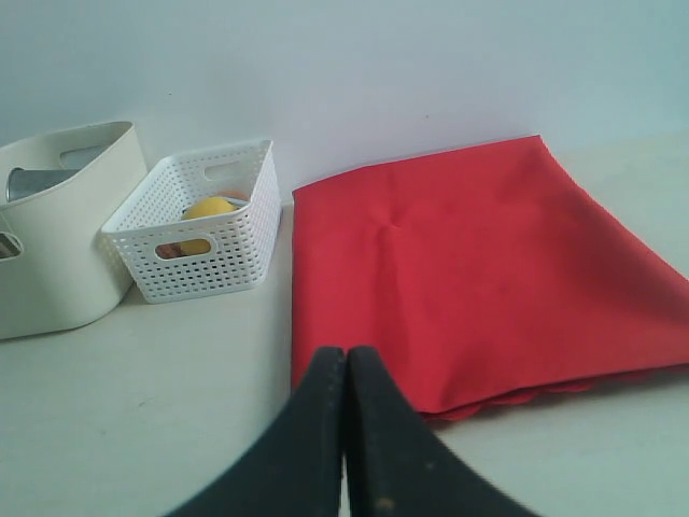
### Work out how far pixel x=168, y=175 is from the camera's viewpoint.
~0.667 meters

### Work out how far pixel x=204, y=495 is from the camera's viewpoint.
~0.064 meters

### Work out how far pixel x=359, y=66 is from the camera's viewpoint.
~0.635 meters

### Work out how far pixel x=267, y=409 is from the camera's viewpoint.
~0.381 meters

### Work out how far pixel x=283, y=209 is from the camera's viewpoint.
~0.694 meters

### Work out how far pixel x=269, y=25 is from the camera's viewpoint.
~0.608 meters

